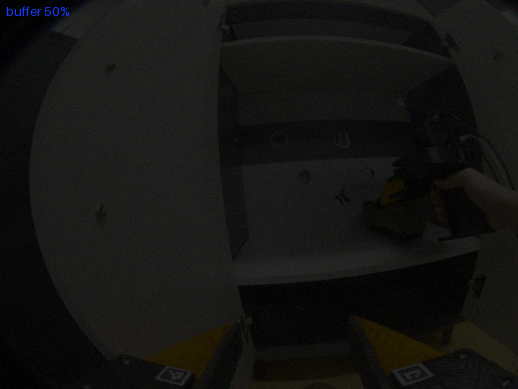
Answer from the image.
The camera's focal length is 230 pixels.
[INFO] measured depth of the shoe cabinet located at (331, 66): 0.43 m
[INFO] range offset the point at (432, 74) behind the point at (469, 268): 0.07 m
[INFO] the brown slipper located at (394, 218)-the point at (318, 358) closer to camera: The point at (318, 358)
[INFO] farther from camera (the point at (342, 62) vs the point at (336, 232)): The point at (336, 232)
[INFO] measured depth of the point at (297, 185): 0.56 m
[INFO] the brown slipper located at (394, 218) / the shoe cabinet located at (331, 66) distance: 0.41 m
